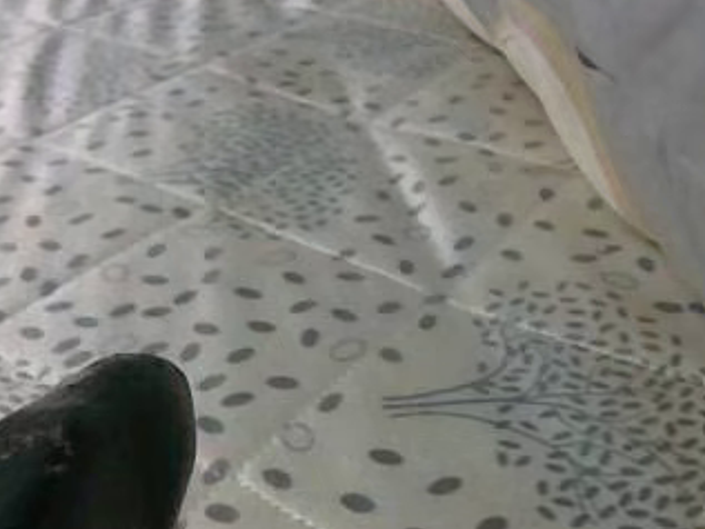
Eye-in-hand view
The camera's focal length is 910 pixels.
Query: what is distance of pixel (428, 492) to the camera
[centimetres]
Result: Approximately 21.3 centimetres.
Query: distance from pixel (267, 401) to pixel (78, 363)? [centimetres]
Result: approx 5.8 centimetres
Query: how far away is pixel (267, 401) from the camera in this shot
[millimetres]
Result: About 244 millimetres.
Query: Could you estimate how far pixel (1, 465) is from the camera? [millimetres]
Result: Close to 72 millimetres.
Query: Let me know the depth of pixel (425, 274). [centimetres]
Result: Approximately 29.3 centimetres.
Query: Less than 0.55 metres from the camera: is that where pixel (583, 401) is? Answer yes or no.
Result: Yes.
